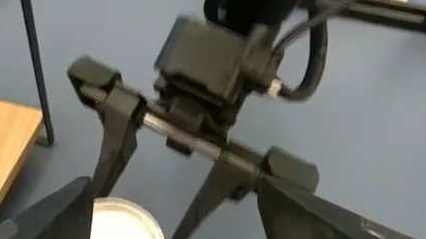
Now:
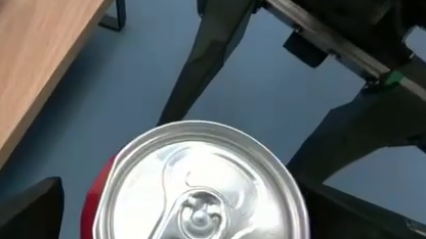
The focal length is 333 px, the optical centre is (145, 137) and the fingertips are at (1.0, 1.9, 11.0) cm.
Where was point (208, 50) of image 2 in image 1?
[109, 157]
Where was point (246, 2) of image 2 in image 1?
[125, 126]
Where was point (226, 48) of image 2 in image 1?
[122, 154]
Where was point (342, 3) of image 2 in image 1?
[180, 118]
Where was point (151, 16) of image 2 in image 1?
[73, 134]
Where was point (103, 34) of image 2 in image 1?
[39, 151]
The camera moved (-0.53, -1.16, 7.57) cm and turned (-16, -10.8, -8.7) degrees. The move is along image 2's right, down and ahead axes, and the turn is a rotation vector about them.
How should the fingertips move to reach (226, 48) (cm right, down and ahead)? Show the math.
Match in image 1: (122, 154)
Lens distortion: small
Corrected for the turn = (122, 154) rotated by (16, 10.8, 8.7) degrees = (190, 61)
Shift in x = 190 - 226 = -36 px
Pixels from centre = 190 - 145 = 45 px
Depth = (focal length × move right - pixels from centre × move ahead) / shift = (333 × (-0.53) - 45 × 7.57) / (-36) = (-176.49 - 340.65) / (-36) = -517.14 / (-36) = 14.4 cm
Right of the camera = (x - centre x) × depth / focal length = (226 - 145) × 14.4 / 333 = 3.5 cm
Down from the camera = (y - centre y) × depth / focal length = (48 - 137) × 14.4 / 333 = -3.8 cm
Offset = (right, down, depth) - fingertips = (3.5, -3.8, 14.4) - (1.0, 1.9, 11.0) = (2.5, -5.7, 3.4) cm
Would closing now pinch that exact spot? no
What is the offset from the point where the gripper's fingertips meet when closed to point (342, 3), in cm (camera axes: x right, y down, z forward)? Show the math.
Match in image 1: (180, 118)
Lens distortion: small
Corrected for the turn = (180, 118) rotated by (16, 10.8, 8.7) degrees = (260, 29)
Shift in x = 260 - 342 = -82 px
Pixels from centre = 260 - 145 = 115 px
Depth = (focal length × move right - pixels from centre × move ahead) / shift = (333 × (-0.53) - 115 × 7.57) / (-82) = (-176.49 - 870.55) / (-82) = -1047.04 / (-82) = 12.8 cm
Right of the camera = (x - centre x) × depth / focal length = (342 - 145) × 12.8 / 333 = 7.6 cm
Down from the camera = (y - centre y) × depth / focal length = (3 - 137) × 12.8 / 333 = -5.2 cm
Offset = (right, down, depth) - fingertips = (7.6, -5.2, 12.8) - (1.0, 1.9, 11.0) = (6.6, -7.1, 1.8) cm
Would closing now pinch that exact spot? no
